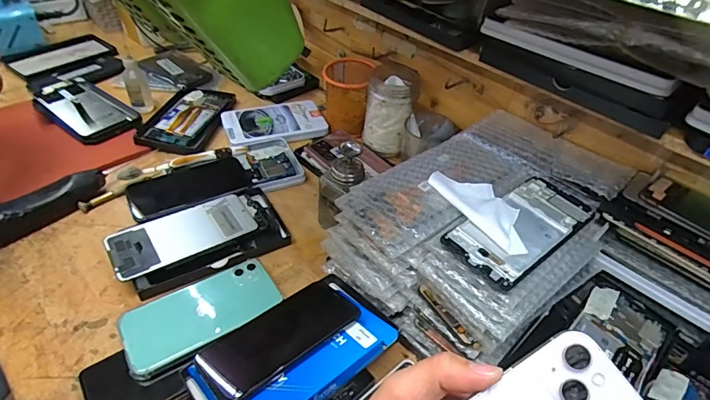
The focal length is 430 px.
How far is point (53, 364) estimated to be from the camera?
390 mm

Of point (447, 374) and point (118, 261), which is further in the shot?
point (118, 261)

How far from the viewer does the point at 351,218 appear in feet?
1.363

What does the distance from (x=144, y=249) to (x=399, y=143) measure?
1.198ft

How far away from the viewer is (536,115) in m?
0.519

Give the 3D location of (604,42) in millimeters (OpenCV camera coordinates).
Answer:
(212, -133, 363)

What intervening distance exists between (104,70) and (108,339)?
1.716ft

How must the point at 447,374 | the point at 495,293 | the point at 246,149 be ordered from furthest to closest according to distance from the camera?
the point at 246,149
the point at 495,293
the point at 447,374

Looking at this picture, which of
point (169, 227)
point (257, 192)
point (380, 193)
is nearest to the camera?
point (380, 193)

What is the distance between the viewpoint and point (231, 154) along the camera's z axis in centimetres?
61.4

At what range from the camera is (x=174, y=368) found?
0.391 metres

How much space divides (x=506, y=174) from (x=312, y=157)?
0.291m

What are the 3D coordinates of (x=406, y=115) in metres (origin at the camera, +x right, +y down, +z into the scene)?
(0.072, -0.120, 0.605)

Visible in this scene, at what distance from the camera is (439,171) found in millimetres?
443

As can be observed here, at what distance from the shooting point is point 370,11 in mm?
565

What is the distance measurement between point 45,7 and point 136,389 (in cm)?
74.3

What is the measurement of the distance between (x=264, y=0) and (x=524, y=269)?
0.919 feet

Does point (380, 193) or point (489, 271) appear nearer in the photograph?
point (489, 271)

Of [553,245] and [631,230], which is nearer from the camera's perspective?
[553,245]

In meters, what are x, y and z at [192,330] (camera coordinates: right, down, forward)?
(-0.157, 0.126, 0.414)

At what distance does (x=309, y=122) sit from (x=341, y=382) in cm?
43.5

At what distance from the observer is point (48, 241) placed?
0.489 meters

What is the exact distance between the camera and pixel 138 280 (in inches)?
17.72
